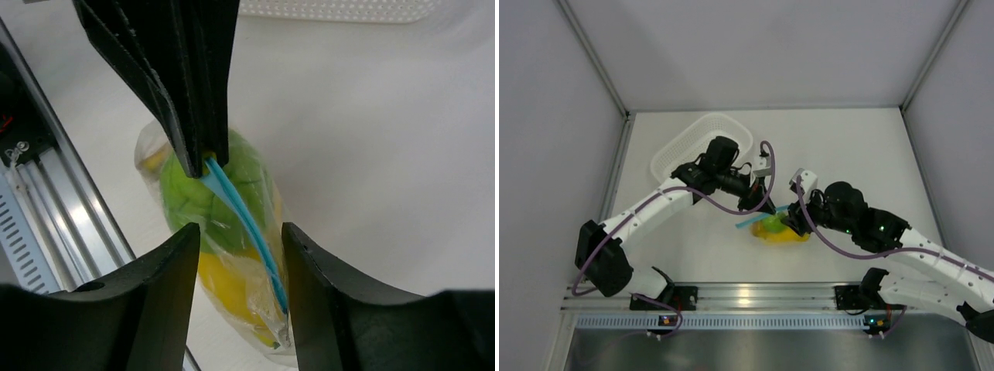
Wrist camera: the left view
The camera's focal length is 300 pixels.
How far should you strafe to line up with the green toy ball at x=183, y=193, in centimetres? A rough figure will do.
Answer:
Just about 3 centimetres to the left.
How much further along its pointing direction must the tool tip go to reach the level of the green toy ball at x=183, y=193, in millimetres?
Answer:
Approximately 13 millimetres.
